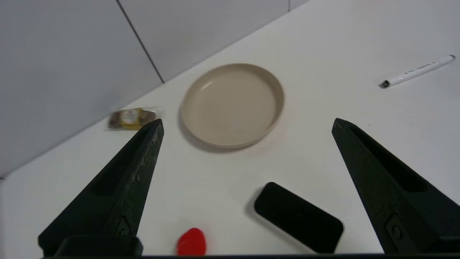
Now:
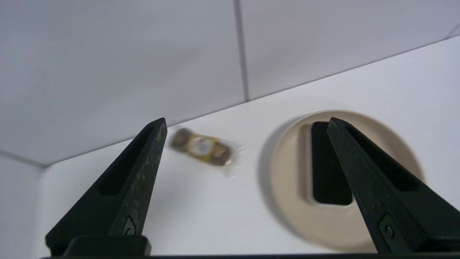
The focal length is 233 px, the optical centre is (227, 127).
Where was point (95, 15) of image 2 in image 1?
[14, 18]
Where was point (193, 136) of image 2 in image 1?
[123, 111]
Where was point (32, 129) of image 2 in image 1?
out of view
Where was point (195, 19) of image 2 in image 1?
[91, 15]
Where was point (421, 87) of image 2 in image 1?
[278, 41]
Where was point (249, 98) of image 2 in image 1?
[163, 80]
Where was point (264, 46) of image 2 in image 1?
[152, 31]
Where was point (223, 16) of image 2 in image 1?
[111, 10]
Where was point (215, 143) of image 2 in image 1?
[140, 110]
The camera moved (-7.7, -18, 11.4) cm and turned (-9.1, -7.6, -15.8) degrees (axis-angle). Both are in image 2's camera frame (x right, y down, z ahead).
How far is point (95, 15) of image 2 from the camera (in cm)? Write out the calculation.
Same point in image 1: (14, 18)
Lens distortion: small
Without the rotation = (14, 18) rotated by (9.1, 7.6, 15.8) degrees = (87, -69)
Parallax in y = -69 - 15 = -84 px
Pixels from centre = -69 - 127 = -196 px
Depth = (focal length × move down - pixels from centre × move ahead) / parallax = (233 × (-18) - (-196) × 11.4) / (-84) = (-4194 - (-2234.4)) / (-84) = -1959.6 / (-84) = 23.3 cm
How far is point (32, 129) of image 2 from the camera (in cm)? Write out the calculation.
Same point in image 1: out of view, so can't triangulate
Depth by eye ≈ 35.1 cm
